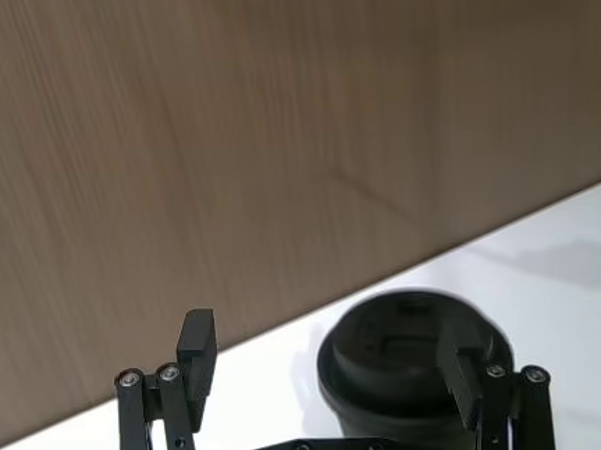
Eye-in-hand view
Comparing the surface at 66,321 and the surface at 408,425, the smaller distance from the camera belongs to the surface at 408,425.
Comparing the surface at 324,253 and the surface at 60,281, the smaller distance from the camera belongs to the surface at 60,281.
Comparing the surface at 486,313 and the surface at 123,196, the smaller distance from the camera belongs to the surface at 123,196.
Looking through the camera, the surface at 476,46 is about 0.421m away.
